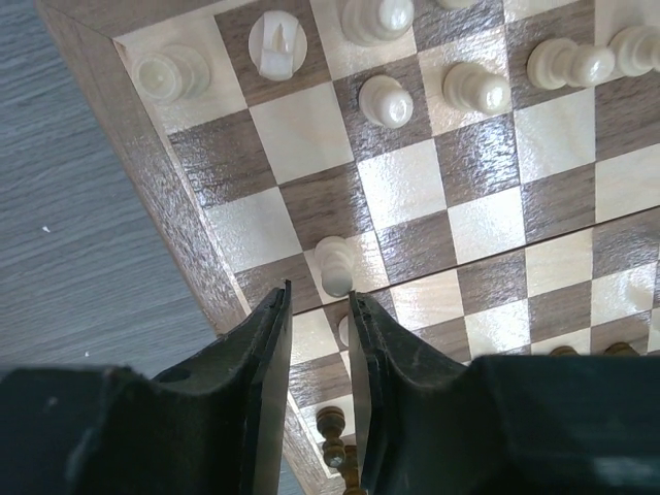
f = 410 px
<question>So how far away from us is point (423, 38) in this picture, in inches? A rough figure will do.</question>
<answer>About 5 in</answer>
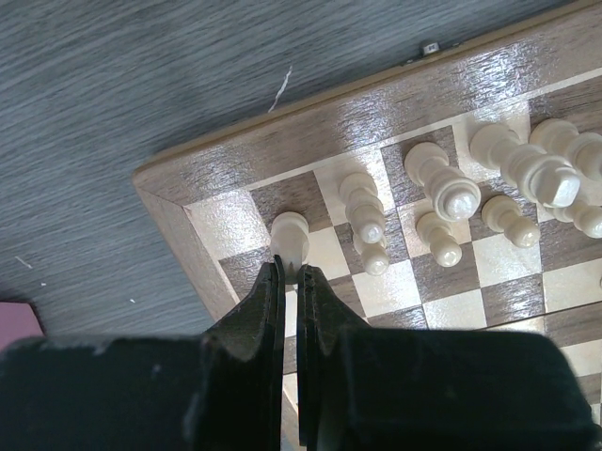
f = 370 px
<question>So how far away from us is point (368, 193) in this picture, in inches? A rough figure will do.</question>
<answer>About 6 in</answer>
